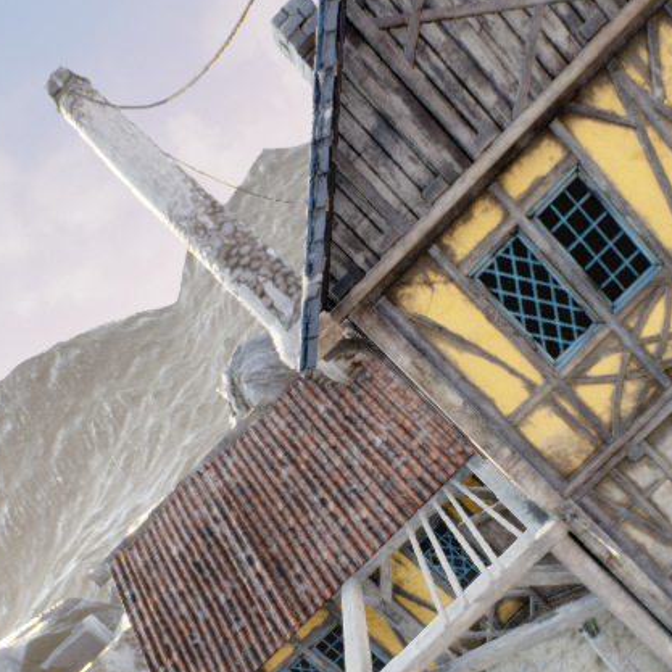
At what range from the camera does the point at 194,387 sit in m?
79.7

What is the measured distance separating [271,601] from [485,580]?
4.29 m

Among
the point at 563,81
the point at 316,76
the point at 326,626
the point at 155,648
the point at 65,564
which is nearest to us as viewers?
the point at 316,76

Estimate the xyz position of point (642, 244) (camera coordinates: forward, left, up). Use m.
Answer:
(5.00, -2.98, 0.86)

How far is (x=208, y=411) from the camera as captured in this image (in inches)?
2683

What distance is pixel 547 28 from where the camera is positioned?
184 inches

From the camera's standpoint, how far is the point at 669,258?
16.3 feet

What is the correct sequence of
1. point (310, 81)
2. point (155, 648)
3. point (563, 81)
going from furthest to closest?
point (155, 648) > point (310, 81) > point (563, 81)

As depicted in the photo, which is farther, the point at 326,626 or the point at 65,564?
the point at 65,564

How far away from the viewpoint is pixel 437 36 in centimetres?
467

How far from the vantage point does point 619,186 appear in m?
4.99

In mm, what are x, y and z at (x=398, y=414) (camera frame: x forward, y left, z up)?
(8677, -1090, -1394)

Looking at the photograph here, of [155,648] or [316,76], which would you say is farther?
[155,648]

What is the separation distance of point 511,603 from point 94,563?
166 ft

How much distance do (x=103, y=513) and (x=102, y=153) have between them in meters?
68.7

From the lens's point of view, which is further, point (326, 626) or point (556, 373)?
point (326, 626)

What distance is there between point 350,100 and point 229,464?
23.7ft

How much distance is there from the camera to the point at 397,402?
886 cm

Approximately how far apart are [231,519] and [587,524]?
6323mm

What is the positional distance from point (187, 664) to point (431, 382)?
710cm

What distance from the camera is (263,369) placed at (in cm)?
1734

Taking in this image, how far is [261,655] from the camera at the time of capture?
7805 mm

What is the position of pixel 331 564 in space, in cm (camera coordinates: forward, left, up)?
(803, 7, -377)
